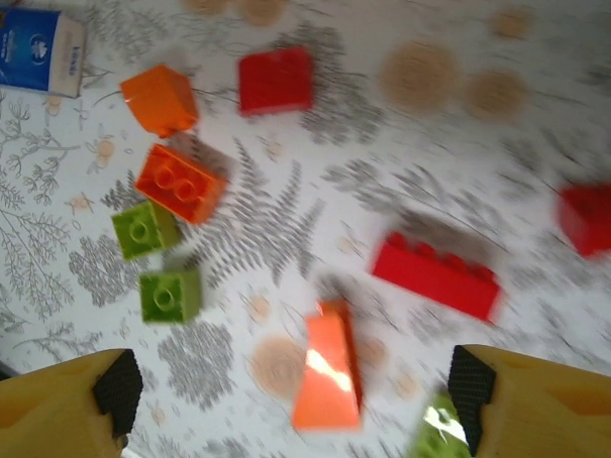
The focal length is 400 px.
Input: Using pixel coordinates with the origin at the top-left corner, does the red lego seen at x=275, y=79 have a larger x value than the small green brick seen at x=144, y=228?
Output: Yes.
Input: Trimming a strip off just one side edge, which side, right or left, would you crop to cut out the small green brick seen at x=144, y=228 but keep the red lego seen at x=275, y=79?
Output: Left.
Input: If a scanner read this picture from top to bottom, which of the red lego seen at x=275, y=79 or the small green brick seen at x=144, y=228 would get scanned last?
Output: The small green brick.
